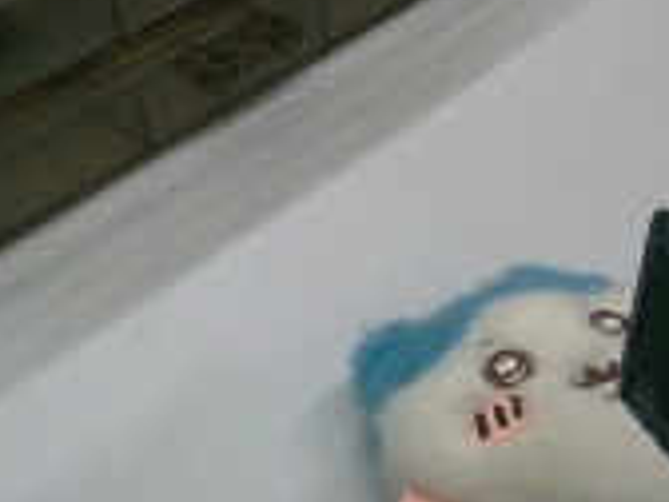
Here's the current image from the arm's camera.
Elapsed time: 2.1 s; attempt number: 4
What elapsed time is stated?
2.1 s
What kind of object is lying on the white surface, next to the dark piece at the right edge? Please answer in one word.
Toy
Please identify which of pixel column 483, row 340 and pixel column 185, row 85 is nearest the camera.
pixel column 483, row 340
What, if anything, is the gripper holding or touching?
The gripper is not clearly holding anything, although the dark piece at the right edge, which may be its finger, overlaps the toy's face in view and may be touching it.
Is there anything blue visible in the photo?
Yes, there is.
